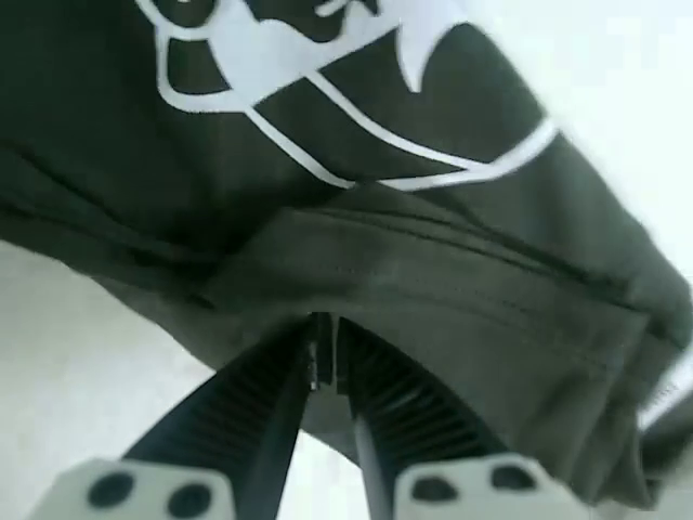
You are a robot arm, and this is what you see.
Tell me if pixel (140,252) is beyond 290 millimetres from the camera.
No
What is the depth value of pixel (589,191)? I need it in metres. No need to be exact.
The camera is 0.15 metres from pixel (589,191).
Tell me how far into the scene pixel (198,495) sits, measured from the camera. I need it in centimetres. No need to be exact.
Estimated at 7 centimetres.
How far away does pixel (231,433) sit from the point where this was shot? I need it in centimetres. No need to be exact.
Around 9 centimetres.
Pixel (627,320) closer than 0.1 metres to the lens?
No
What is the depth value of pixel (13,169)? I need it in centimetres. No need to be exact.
About 13 centimetres.
